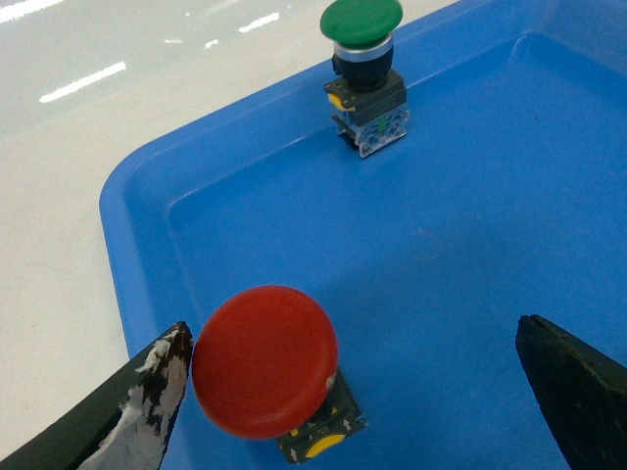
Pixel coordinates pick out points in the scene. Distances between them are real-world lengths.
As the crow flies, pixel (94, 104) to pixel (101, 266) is one hundred seventy-five millimetres.
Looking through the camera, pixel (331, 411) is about one hundred nineteen millimetres away.
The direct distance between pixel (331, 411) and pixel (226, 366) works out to forty millimetres.
